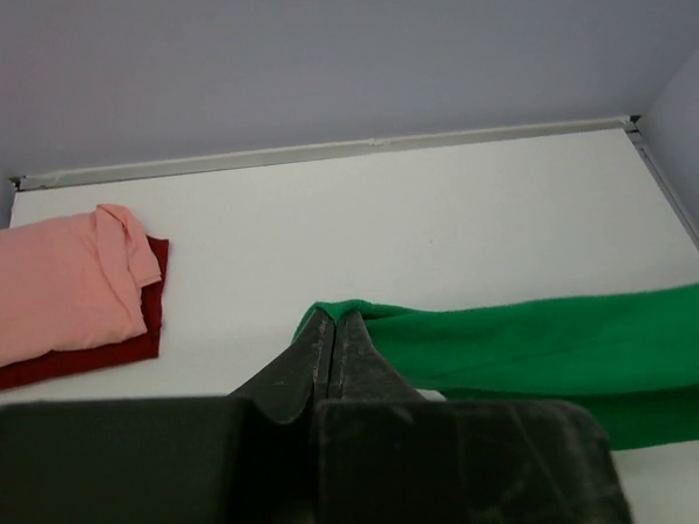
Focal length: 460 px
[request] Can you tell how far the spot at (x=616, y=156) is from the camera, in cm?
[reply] 84.7 cm
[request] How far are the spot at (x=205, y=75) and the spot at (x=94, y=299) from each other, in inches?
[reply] 13.7 in
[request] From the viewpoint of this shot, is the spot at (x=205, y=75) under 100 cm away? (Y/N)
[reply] Y
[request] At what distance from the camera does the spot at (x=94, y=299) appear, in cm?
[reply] 61.4 cm
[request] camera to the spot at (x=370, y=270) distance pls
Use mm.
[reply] 704 mm
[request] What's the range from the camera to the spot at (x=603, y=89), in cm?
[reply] 82.8 cm
